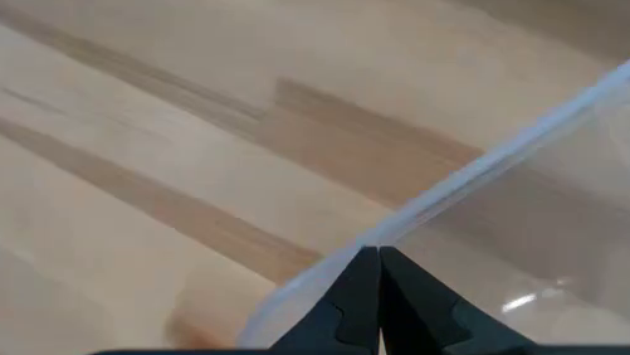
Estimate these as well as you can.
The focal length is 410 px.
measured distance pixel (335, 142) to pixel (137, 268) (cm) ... 9.6
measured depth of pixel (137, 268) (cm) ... 17.0
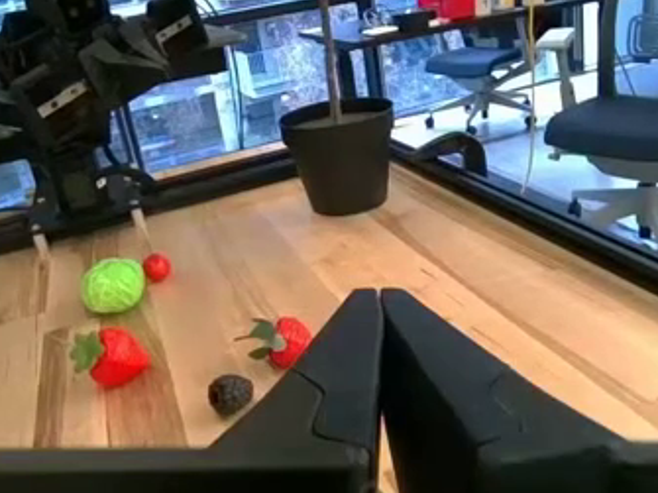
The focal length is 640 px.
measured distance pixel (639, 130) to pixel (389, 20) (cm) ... 110.7
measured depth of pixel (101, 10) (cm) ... 52.8
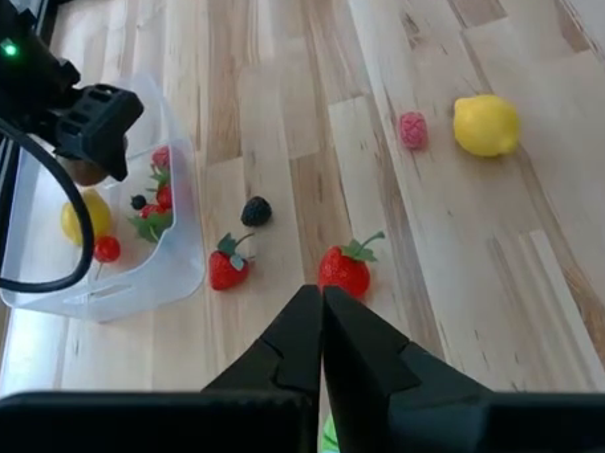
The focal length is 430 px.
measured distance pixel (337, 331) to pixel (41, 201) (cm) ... 45.9
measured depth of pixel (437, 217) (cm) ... 32.2
